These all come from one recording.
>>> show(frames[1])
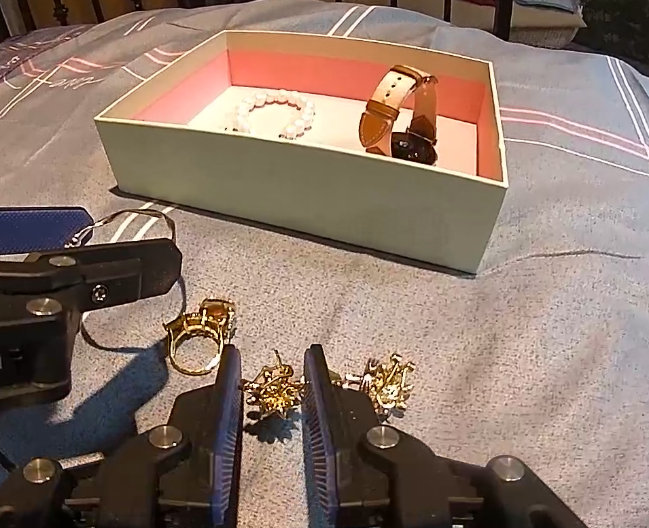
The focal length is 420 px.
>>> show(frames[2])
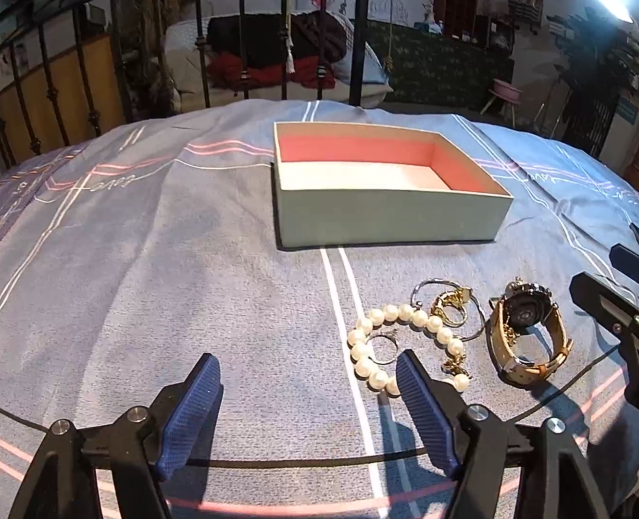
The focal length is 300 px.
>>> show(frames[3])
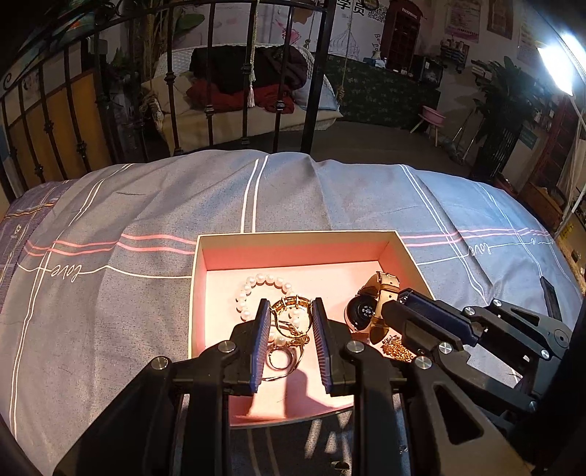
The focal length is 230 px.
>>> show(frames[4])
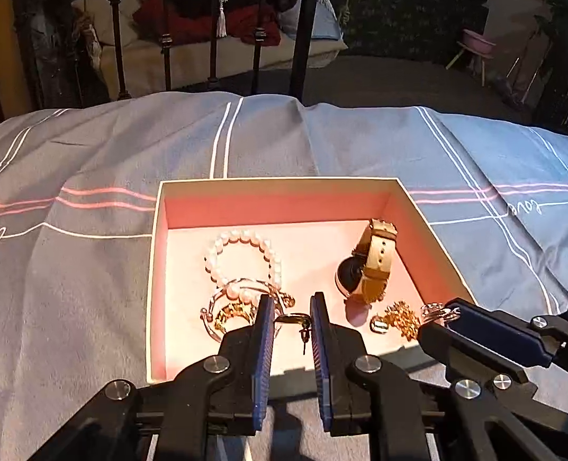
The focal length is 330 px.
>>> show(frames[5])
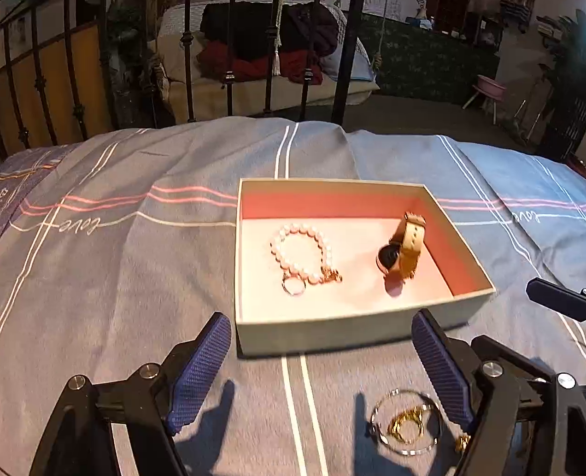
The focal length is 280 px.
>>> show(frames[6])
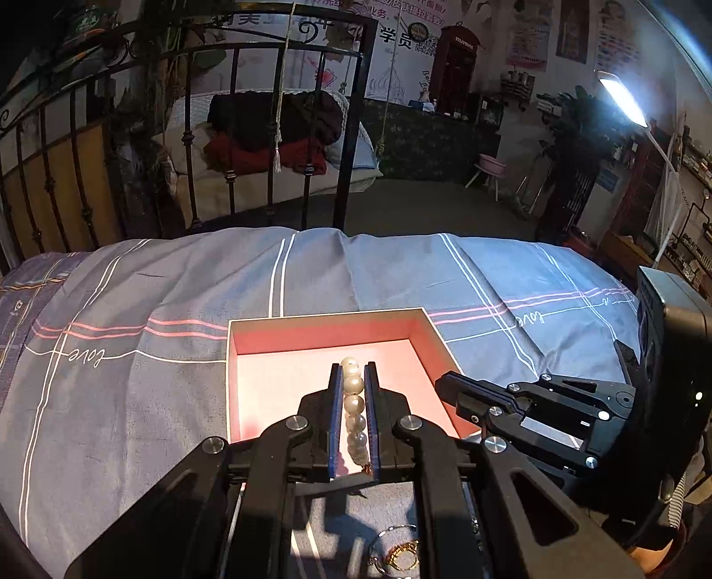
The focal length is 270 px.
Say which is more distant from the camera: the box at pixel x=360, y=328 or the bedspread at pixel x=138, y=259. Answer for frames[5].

The bedspread, I'd say.

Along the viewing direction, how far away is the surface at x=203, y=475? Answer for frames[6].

Estimated at 5.2cm.

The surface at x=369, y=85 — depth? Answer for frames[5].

I'd say 124.2cm.

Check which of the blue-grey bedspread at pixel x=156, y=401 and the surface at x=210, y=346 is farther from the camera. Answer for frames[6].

The surface at x=210, y=346 lies farther out.

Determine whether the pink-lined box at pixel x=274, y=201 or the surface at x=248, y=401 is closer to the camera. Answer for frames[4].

The surface at x=248, y=401, it seems.

